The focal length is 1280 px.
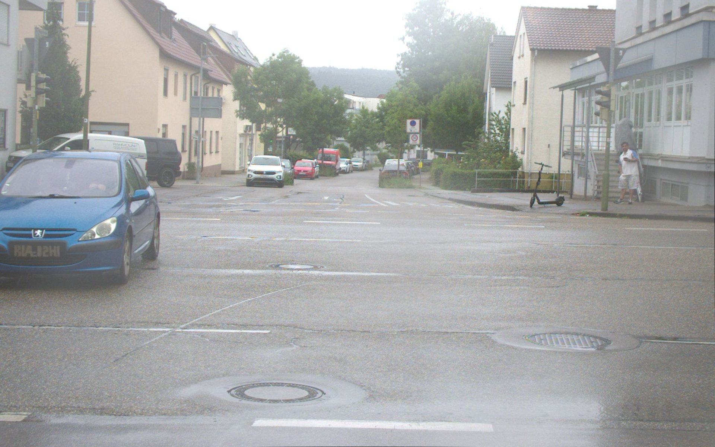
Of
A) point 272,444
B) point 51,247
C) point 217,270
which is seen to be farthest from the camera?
point 217,270

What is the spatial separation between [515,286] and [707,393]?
5.90 m

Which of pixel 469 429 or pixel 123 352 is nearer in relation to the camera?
pixel 469 429

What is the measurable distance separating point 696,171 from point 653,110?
687 centimetres

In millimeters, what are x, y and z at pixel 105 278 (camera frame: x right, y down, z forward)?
(-2917, 691, 14927)

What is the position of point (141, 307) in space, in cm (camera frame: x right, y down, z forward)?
(-219, 90, 1310)

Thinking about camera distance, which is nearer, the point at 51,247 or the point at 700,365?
the point at 700,365

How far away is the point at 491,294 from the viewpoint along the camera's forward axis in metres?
14.7

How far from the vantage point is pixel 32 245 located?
46.0 ft

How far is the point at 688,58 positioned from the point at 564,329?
2496 centimetres

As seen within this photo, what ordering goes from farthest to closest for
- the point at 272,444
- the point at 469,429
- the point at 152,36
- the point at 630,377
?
the point at 152,36, the point at 630,377, the point at 469,429, the point at 272,444

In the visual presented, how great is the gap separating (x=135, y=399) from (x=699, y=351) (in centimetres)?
510

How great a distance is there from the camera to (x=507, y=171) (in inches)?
2776

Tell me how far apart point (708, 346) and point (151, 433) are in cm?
563

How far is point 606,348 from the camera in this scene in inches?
441

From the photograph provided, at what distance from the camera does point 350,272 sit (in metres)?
16.5

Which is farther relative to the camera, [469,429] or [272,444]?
[469,429]

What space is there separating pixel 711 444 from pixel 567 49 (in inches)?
2471

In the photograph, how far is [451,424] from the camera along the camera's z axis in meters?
8.31

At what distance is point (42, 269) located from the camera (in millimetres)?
14288

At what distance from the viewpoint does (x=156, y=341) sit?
11.1 m

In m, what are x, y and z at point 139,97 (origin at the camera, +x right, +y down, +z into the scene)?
(-10.41, -5.80, 61.55)

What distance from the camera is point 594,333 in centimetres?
1201
